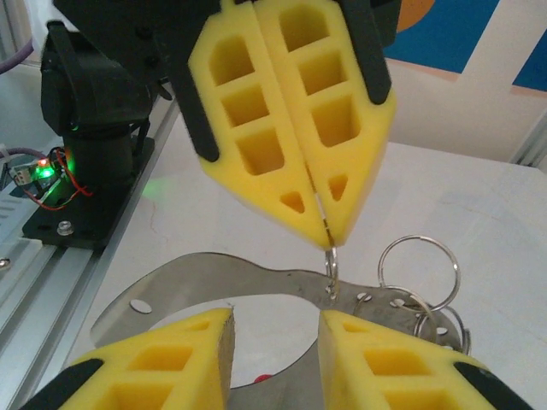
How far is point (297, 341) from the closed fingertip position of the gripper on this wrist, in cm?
18.6

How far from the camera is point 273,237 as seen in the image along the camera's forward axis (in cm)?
35.3

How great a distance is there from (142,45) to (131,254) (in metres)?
0.23

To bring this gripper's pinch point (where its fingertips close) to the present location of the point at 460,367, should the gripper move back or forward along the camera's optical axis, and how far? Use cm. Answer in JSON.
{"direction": "back", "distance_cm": 3.1}

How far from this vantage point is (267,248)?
0.34 m

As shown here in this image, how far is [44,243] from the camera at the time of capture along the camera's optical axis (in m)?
0.29

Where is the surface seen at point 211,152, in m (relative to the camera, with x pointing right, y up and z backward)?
(-0.015, 0.013, -0.083)

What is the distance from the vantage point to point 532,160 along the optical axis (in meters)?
0.71

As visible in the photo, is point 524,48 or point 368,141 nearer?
point 368,141

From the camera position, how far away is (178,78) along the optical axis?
84 mm

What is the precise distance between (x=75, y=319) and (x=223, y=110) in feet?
0.76

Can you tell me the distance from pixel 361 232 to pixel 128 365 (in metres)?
0.35

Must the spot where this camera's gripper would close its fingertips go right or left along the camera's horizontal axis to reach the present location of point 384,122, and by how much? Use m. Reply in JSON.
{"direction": "right", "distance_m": 0.026}

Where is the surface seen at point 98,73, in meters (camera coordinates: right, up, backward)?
(-0.137, 0.104, -0.264)

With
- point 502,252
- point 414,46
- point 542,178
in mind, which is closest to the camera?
point 502,252

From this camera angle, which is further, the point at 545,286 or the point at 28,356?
the point at 545,286

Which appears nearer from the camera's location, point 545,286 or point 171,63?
point 171,63

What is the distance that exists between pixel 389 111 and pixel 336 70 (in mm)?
16

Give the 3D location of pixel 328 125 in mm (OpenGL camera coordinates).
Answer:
(14, 20, -85)

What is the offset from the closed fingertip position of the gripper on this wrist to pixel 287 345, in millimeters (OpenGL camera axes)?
(11, -75, -165)

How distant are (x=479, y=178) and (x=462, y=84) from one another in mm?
189

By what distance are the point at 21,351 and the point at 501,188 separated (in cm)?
65.9

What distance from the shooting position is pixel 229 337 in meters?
0.09

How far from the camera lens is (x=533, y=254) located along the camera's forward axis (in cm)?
42.3

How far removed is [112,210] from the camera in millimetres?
324

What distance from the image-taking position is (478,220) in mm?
461

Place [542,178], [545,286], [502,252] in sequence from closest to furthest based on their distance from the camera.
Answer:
[545,286] → [502,252] → [542,178]
